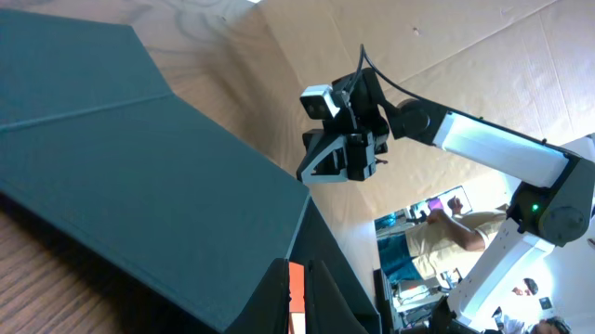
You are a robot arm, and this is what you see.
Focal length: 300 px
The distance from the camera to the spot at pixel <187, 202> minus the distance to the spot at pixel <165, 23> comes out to -18.2 cm.
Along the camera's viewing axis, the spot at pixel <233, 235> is 20.6 cm out.
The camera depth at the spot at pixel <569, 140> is 91.4 cm.
